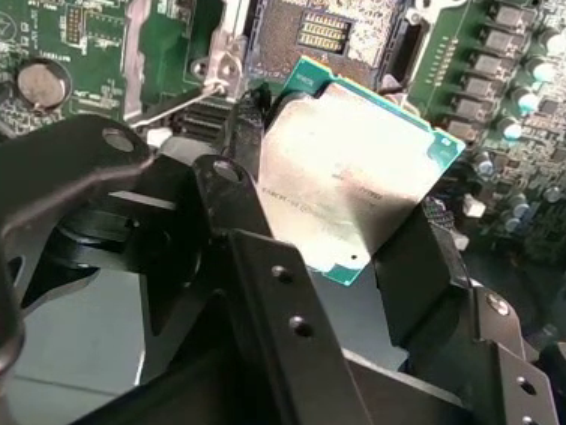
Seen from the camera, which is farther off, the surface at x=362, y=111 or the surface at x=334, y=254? The surface at x=334, y=254
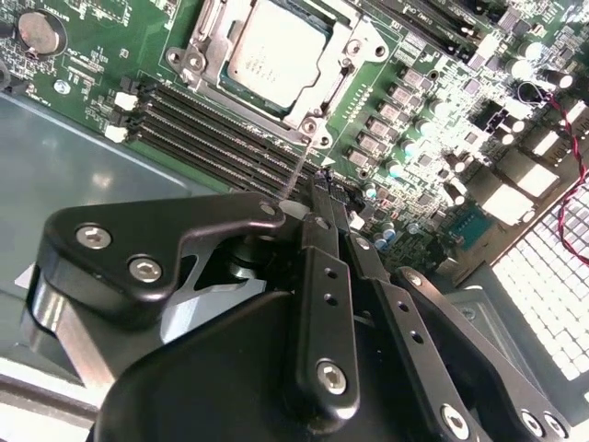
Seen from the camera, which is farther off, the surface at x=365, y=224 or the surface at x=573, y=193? The surface at x=365, y=224
